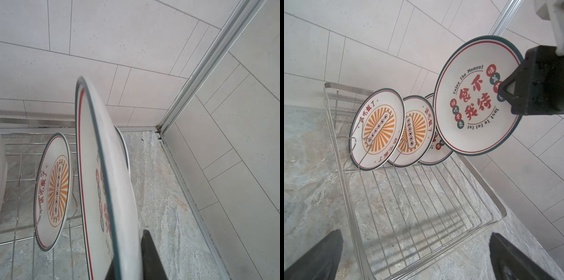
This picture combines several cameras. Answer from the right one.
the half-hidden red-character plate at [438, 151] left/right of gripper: right
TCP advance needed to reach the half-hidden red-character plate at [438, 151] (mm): 326
